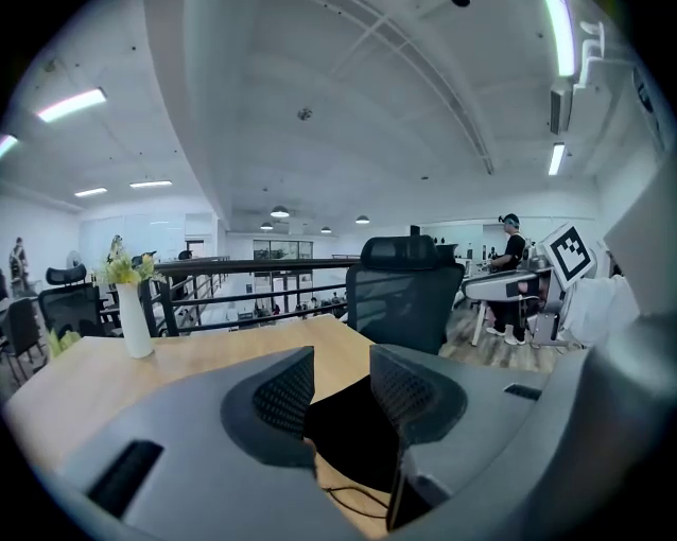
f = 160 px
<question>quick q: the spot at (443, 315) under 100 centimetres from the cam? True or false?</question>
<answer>true</answer>
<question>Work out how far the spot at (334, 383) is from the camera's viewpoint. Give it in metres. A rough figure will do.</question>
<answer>about 0.34 metres</answer>
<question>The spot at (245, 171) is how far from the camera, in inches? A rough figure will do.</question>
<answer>about 131 inches</answer>
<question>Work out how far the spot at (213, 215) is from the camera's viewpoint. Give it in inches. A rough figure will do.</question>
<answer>about 147 inches</answer>
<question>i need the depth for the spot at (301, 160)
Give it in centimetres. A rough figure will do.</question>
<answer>about 330 centimetres</answer>
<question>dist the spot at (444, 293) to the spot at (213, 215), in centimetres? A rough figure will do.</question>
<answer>about 531 centimetres</answer>
